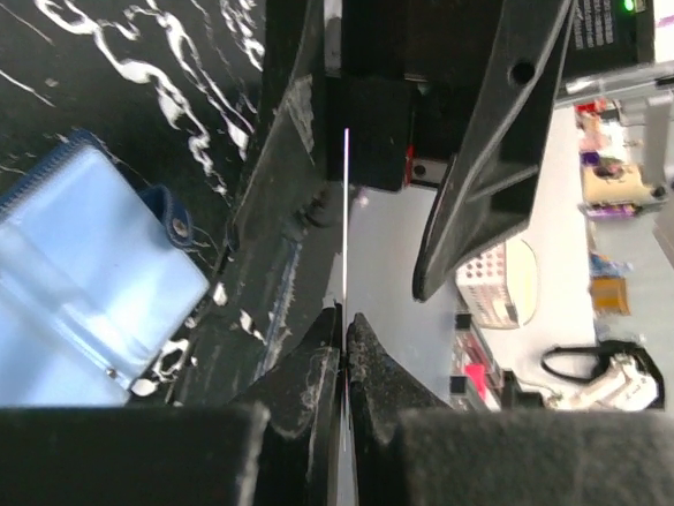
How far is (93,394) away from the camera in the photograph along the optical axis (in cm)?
22.5

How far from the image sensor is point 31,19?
8.89 inches

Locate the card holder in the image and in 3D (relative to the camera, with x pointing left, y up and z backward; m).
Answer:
(20, 310), at (0.128, -0.023, -0.203)

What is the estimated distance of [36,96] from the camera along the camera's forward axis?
0.225m

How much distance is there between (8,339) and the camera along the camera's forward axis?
0.197 metres

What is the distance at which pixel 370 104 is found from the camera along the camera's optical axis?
8.41 inches

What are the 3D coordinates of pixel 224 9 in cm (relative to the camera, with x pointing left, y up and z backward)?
(7.8, 16.9, -34.9)

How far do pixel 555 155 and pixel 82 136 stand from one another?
2917 millimetres

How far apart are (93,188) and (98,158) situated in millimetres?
14

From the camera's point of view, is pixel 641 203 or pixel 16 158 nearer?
pixel 16 158

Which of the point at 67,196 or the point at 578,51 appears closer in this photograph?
the point at 67,196

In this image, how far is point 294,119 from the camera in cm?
19.4

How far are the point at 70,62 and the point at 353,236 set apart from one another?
0.992ft

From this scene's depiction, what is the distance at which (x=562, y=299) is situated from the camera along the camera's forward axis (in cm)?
226.1

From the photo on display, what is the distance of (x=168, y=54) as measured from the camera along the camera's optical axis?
299 millimetres

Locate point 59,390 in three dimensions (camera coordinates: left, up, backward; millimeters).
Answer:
(117, -58, -212)

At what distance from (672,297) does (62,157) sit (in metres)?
2.990

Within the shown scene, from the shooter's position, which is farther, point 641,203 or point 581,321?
point 641,203
